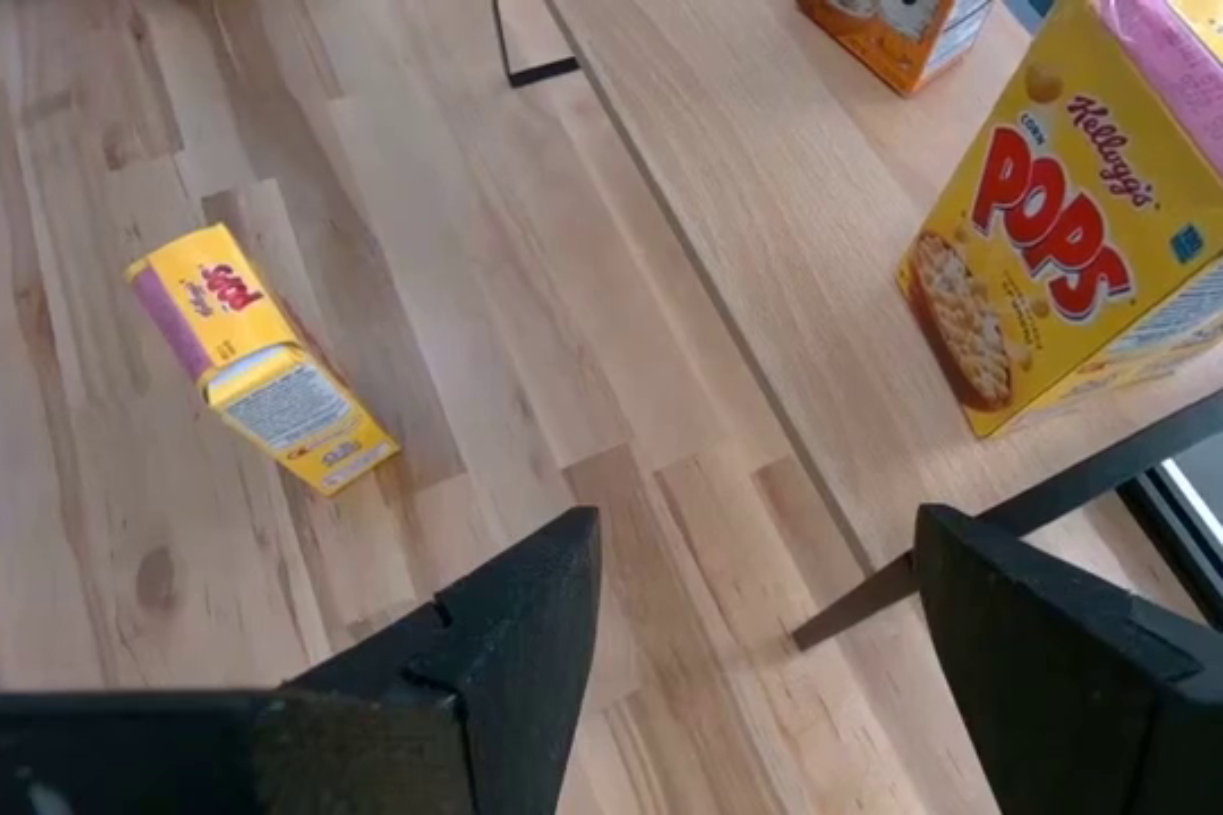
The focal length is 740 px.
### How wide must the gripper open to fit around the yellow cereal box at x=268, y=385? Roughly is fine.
0.04 m

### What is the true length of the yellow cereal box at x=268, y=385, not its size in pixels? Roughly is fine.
0.13 m

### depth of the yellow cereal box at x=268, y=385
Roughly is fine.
0.28 m

